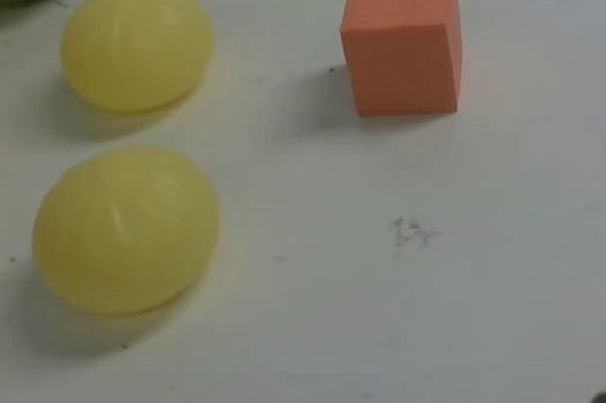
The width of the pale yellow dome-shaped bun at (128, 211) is 2.1 inches.
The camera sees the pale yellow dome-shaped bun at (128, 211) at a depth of 11.4 inches.
